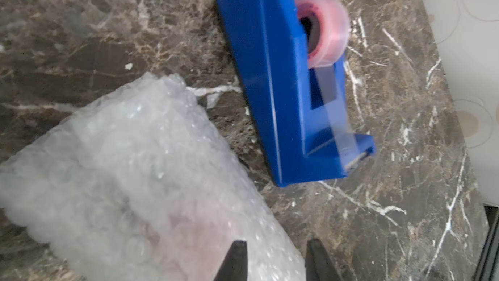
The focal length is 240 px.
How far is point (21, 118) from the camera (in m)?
0.119
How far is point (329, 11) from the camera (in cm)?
14.6
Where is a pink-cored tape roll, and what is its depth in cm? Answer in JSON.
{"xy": [320, 9], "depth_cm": 14.7}
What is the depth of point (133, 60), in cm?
15.2
